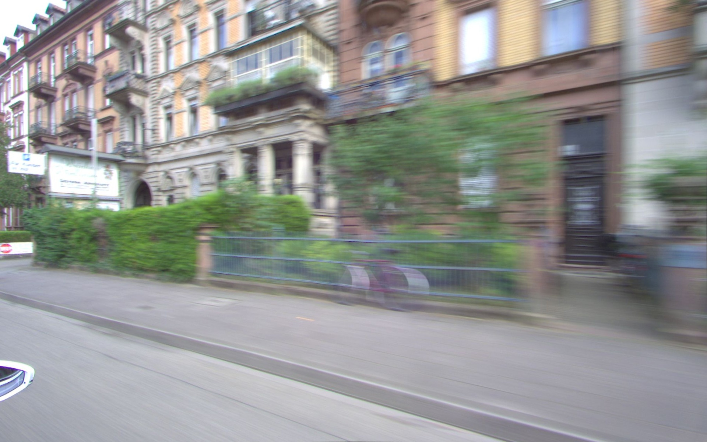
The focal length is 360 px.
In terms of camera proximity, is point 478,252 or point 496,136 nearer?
point 496,136

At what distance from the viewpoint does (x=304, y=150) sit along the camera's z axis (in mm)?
12417

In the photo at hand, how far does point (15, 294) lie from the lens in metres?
8.40

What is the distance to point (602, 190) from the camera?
9.73 metres

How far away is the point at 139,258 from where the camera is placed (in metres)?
10.4

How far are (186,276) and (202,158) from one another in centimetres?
1100

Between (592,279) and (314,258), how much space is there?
6.71 meters

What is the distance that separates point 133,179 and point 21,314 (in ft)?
56.0

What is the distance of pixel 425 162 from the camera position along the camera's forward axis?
6.86 meters

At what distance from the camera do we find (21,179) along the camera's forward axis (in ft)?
84.6

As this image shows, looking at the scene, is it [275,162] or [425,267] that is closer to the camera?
[425,267]

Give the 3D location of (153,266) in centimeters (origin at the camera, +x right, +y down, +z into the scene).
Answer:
(-557, 104, 1005)

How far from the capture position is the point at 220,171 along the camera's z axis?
1804 cm

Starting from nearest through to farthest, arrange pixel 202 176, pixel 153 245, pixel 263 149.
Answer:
pixel 153 245 < pixel 263 149 < pixel 202 176

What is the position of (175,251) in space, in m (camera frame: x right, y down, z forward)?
(-4.60, 0.59, 9.31)

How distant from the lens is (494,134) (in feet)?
18.3

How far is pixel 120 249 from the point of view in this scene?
1098 centimetres

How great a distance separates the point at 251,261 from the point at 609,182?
9.47 meters

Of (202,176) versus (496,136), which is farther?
(202,176)

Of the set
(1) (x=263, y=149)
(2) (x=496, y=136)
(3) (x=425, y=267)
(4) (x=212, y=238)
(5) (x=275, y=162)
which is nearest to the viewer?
(2) (x=496, y=136)

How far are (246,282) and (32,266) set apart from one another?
11.6 m

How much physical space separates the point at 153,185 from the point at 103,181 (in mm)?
4475

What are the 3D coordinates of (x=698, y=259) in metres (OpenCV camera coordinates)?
(3.91, 0.35, 4.10)
